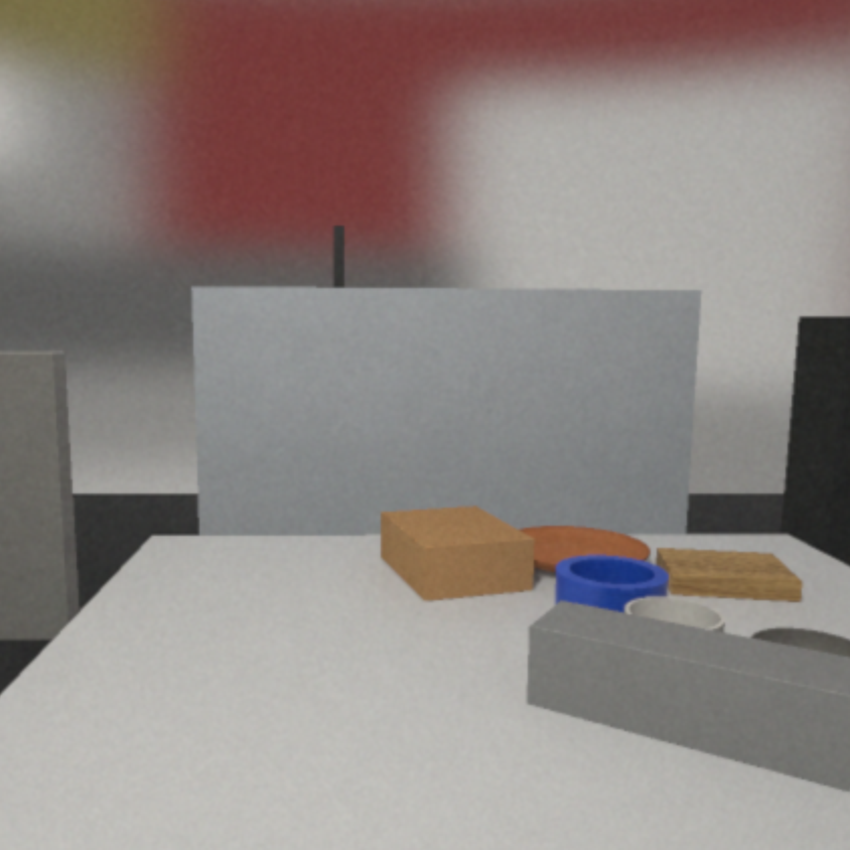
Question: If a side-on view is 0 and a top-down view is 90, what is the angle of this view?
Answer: Approx. 8°

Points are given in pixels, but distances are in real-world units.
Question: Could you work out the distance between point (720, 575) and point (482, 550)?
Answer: Approx. 24.1 cm

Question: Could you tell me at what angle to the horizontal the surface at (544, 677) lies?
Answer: Approx. 90°

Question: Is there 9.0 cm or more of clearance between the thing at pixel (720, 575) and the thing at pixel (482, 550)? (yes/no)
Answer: Yes

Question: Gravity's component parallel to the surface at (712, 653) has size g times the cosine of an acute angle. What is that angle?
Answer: Approx. 89°

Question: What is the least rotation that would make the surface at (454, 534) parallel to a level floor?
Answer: Approx. 1°

